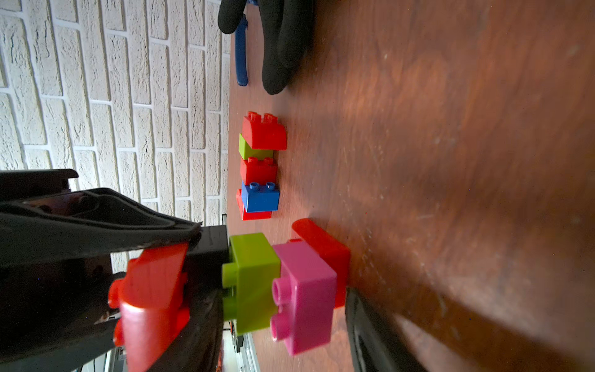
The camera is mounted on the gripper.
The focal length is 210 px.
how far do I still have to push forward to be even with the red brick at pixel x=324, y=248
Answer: 2.1 cm.
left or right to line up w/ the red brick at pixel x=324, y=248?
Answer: Right.
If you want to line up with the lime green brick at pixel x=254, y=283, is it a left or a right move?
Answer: Left.
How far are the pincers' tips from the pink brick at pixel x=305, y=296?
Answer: 1.7 cm.
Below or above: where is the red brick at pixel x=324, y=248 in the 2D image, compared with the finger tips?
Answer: Above.
